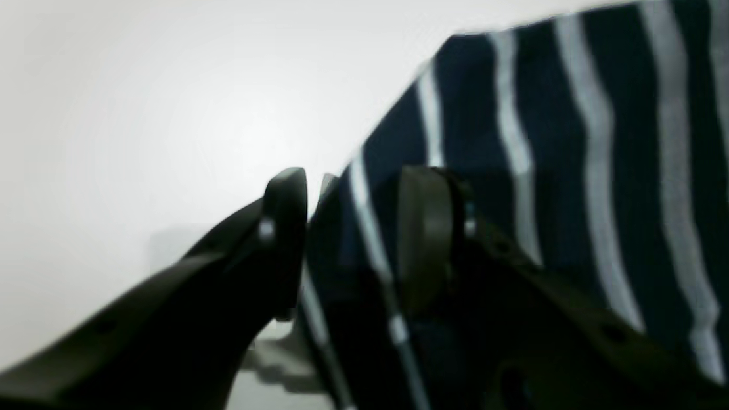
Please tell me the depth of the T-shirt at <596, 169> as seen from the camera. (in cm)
about 15.0 cm

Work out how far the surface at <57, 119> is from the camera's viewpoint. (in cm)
about 13.4 cm

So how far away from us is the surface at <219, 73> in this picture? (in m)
about 0.135 m

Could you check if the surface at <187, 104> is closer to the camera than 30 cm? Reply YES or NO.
YES

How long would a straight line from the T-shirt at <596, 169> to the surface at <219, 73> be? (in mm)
about 157 mm

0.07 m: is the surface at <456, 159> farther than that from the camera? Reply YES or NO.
YES

